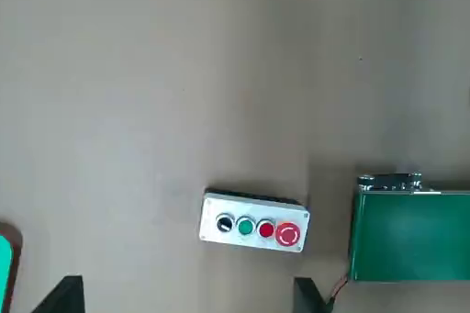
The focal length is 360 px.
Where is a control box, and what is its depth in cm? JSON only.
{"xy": [268, 222], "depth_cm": 56.1}
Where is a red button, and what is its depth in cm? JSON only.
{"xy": [286, 231], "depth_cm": 55.4}
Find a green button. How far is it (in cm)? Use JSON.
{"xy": [246, 226], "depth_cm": 55.8}
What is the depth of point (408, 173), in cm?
62.8
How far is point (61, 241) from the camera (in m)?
0.631
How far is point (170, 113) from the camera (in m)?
0.597
